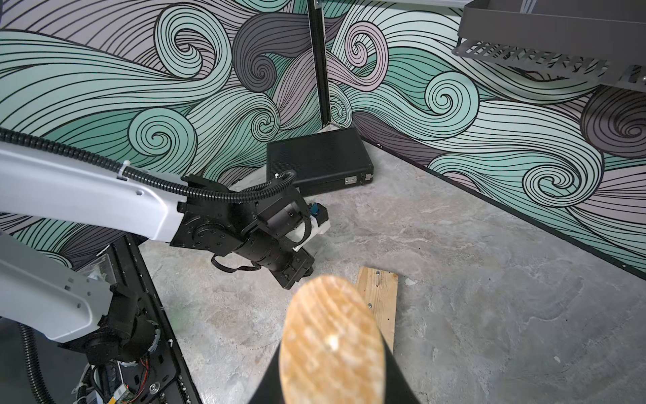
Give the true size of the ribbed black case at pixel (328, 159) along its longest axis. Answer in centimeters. 29.9
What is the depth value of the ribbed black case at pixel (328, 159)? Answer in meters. 0.673
